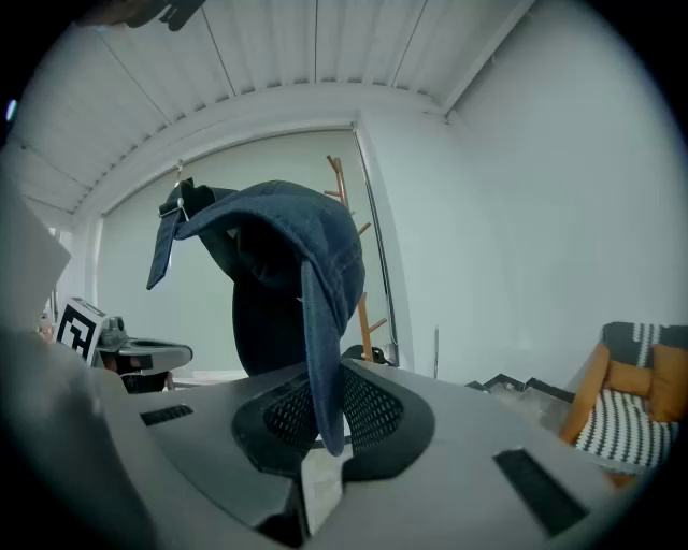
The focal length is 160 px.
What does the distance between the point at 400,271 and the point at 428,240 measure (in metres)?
0.278

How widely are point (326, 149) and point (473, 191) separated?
1260mm

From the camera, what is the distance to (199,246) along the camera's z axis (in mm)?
1025

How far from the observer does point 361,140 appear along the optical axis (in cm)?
111.2

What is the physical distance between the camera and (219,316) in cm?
102.8

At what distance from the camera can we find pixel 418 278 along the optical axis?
0.937 metres

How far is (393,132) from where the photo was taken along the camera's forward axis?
98.9cm

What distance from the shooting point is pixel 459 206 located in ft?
3.306

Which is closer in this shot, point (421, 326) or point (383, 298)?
point (421, 326)

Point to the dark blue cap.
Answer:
(283, 242)

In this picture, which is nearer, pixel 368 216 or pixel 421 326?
pixel 421 326

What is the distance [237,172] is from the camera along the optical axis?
1039mm

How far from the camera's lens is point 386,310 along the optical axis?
114.5cm

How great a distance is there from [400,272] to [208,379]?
5.699 ft

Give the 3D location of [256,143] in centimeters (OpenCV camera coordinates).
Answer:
(-76.0, -114.2, 106.8)

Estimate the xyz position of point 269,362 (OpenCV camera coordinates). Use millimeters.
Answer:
(-71, 82, 134)

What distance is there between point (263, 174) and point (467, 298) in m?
1.759
